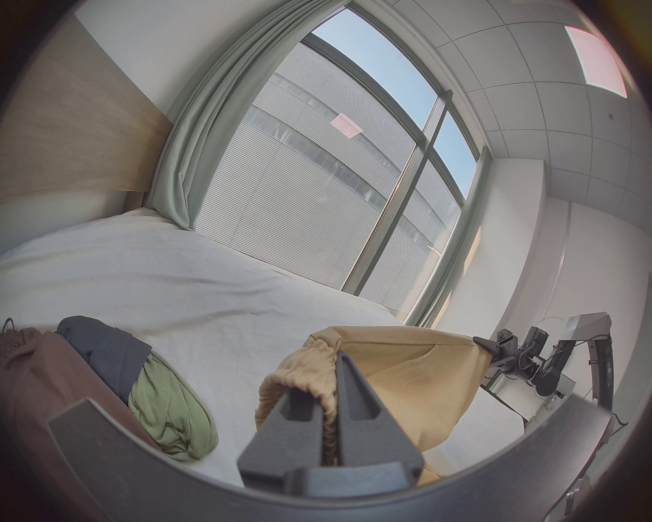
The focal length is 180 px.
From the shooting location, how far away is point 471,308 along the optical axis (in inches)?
60.04

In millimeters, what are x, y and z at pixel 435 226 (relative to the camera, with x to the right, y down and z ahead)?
(1231, -388, 1751)

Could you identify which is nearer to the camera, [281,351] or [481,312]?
[281,351]

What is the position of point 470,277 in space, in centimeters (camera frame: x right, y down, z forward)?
(164.3, 18.4, 164.3)

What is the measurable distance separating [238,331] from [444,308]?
215.1cm

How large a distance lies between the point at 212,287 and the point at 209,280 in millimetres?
41

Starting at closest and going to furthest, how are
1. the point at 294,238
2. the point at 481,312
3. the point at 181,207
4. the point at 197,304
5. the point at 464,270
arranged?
the point at 197,304 < the point at 181,207 < the point at 294,238 < the point at 481,312 < the point at 464,270

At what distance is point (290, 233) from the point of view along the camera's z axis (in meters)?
1.223

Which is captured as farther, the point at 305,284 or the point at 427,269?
the point at 427,269

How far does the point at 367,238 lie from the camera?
1.532 metres

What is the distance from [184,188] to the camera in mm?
721

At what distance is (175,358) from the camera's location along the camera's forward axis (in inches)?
8.57

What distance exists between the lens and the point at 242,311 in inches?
18.59

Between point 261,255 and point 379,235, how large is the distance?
97.1 cm

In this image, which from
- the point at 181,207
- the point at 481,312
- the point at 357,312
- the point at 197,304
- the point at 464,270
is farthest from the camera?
the point at 464,270

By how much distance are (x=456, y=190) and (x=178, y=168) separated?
266.0cm

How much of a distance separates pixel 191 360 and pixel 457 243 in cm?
234.8

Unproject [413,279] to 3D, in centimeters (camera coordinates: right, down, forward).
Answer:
(97.1, 20.1, 181.8)

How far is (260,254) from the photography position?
1.164 m

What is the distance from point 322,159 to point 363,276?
96.9 centimetres

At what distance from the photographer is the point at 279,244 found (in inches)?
47.55

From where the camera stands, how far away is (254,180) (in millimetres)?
1008

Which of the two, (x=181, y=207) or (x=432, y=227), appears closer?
(x=181, y=207)
